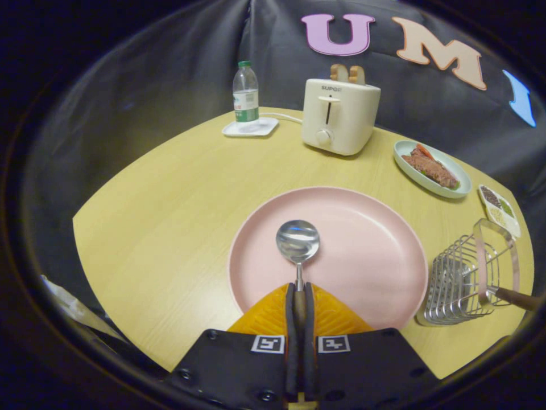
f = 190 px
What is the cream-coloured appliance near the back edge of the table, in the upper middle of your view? It is a toaster with slices of bread sticking out of the top.
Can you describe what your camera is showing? A gripper holds a spoon over a pink plate on a light wooden table, with a toaster, a bottle, a plate of food and a wire rack around it and big letters on a dark backdrop behind.
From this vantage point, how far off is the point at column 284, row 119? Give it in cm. 53.9
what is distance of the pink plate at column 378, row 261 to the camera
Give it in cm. 17.9
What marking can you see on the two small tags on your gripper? They have black-and-white square patterns like fiducial markers.
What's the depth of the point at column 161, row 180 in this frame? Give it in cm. 34.9
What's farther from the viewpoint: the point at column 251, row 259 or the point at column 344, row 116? point at column 344, row 116
